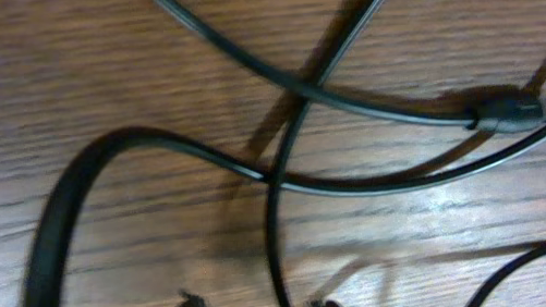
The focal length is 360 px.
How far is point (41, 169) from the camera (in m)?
0.083
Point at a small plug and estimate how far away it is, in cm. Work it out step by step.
Location: (509, 114)
Endpoints: (510, 95), (514, 132)
Apparent size = √((514 − 510)² + (132 − 95)²) = 37 px
Real size ≈ 1.0 cm
Depth = focal length × real size ÷ apparent size = 360 × 1.0 ÷ 37 = 9.7 cm
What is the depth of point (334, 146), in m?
0.096
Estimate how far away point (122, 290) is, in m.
0.100
